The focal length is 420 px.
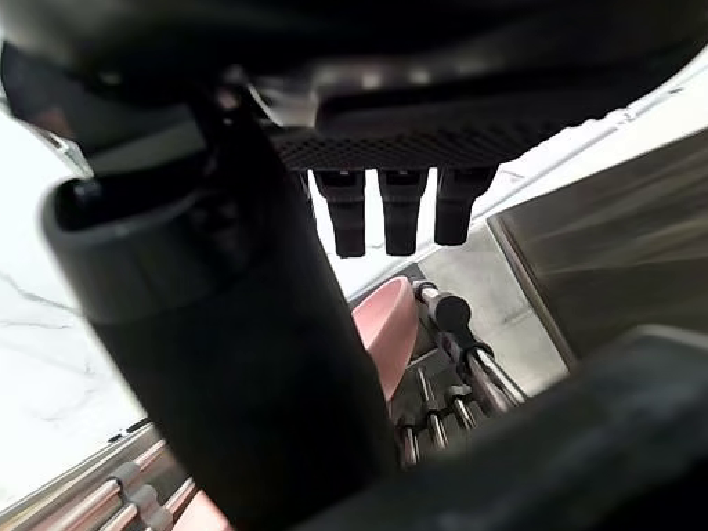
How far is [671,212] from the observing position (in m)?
0.158

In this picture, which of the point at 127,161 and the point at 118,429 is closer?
the point at 127,161

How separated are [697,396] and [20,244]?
2.046ft

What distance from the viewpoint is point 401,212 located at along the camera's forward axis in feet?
0.466

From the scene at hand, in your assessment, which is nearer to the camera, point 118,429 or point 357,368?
point 357,368

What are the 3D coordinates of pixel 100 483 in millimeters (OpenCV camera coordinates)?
(-165, 142, 273)

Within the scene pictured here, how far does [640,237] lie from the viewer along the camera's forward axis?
17.2 centimetres

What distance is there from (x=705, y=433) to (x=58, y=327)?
597 millimetres

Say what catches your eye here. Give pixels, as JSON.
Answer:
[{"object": "pink plate", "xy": [385, 335]}]

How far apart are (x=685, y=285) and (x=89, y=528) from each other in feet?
1.129

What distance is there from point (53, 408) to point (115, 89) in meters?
0.592

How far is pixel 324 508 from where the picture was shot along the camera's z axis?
0.203 ft

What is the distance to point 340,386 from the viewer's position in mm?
61

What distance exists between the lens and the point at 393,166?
78mm

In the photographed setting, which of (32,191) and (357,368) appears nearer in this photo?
(357,368)

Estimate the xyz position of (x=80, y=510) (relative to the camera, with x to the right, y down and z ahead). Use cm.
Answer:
(-16.4, 14.8, 25.0)

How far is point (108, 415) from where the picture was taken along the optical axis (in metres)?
0.495

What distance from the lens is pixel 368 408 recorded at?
2.57 inches
